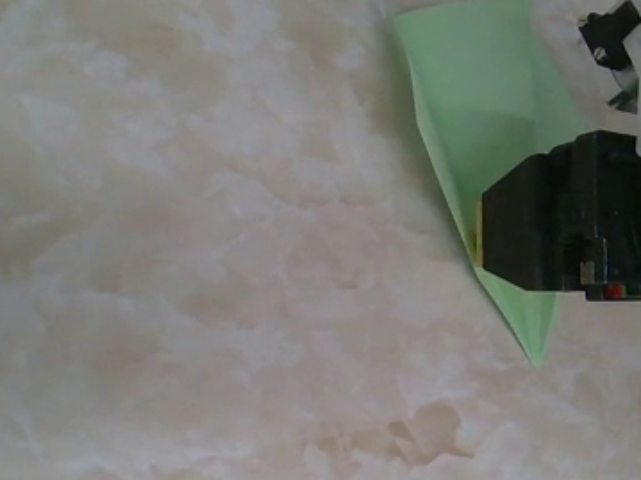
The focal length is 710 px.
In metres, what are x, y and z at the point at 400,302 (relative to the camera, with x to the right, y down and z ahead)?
(0.038, 0.030, 0.336)

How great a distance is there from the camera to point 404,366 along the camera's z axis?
0.321 meters

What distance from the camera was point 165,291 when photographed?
284 mm

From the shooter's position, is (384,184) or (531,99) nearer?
(384,184)

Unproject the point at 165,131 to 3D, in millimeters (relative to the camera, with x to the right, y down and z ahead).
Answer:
(-69, -48, 319)

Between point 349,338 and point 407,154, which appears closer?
point 349,338

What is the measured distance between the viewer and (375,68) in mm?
397

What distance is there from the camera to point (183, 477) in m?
0.254

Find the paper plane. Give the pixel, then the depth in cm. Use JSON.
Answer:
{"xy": [475, 79], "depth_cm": 41.9}

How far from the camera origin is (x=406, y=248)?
1.154 ft

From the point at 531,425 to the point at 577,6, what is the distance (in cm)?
32.4

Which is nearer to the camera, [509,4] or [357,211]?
[357,211]

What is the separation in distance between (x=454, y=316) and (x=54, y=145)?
0.654 feet

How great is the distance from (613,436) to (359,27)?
0.853ft

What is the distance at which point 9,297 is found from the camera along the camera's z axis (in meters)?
0.255

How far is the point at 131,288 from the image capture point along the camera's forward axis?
279mm

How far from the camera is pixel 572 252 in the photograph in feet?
0.997

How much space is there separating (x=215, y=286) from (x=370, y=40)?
0.184 metres
